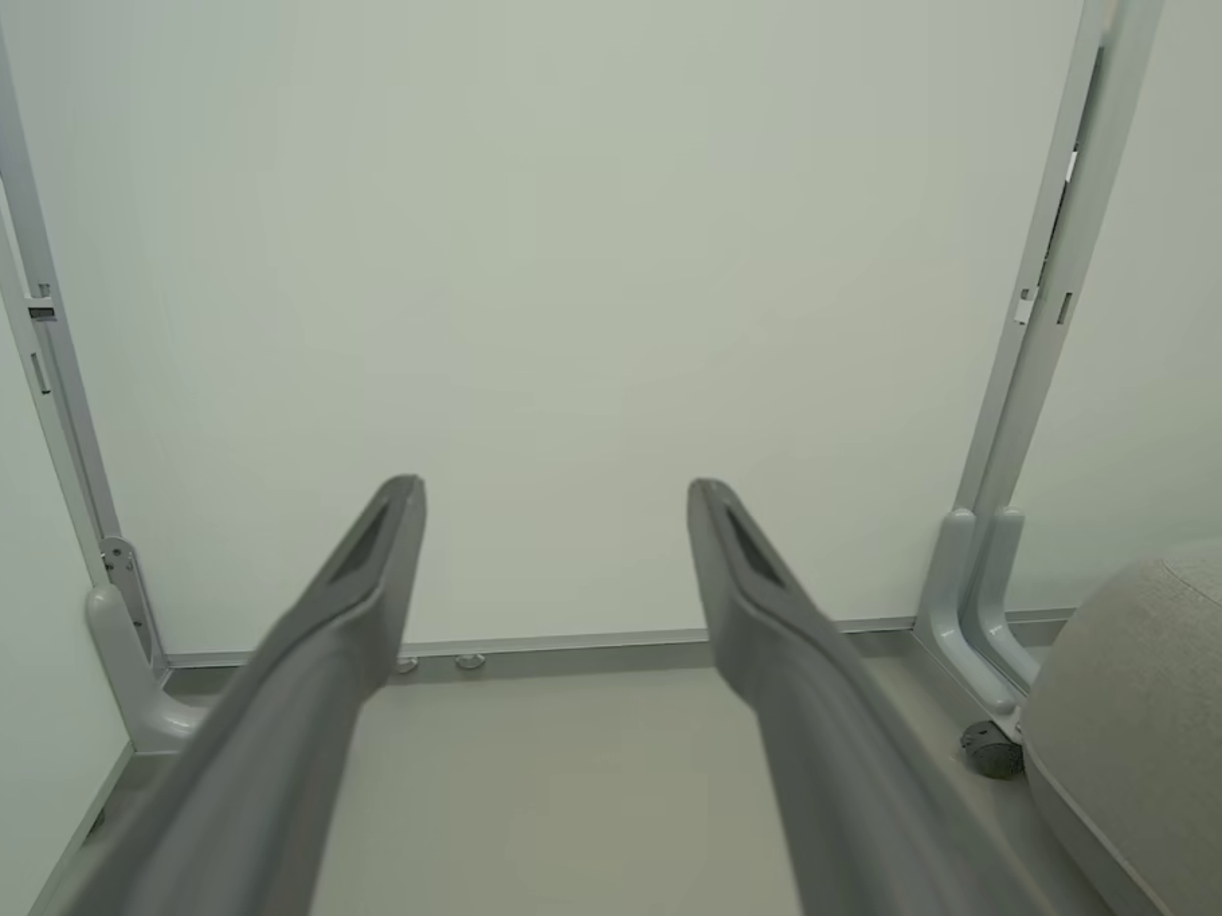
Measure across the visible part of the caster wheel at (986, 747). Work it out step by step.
True span: about 6.8 cm
Endpoints: (966, 730), (1017, 774)
Span in pixels = sqrt((1017 - 966)^2 + (774 - 730)^2) = 67 px
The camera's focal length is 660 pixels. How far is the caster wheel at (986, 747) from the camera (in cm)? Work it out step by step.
Depth = focal length * true span / span in pixels = 660 * 6.8 / 67 = 67.0 cm
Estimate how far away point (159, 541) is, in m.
0.687
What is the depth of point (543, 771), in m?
0.707
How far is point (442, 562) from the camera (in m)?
0.732
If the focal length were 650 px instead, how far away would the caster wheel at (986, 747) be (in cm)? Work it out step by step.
Depth = focal length * true span / span in pixels = 650 * 6.8 / 67 = 66.0 cm
